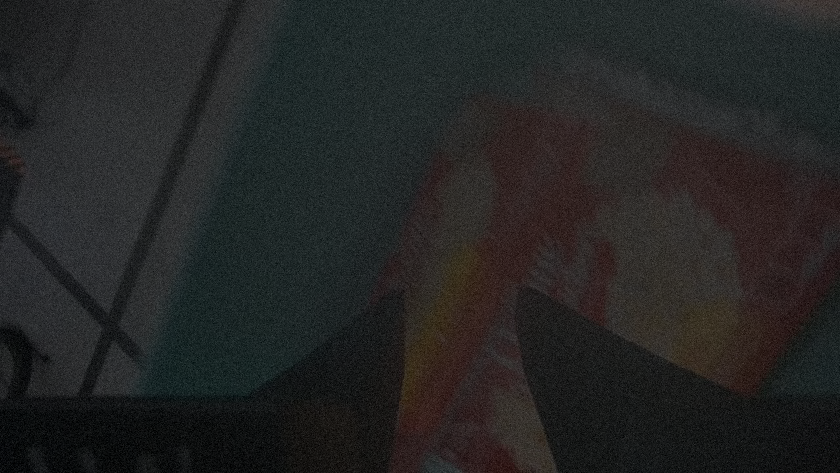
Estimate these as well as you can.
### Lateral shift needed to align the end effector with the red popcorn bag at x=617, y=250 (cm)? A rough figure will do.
5 right

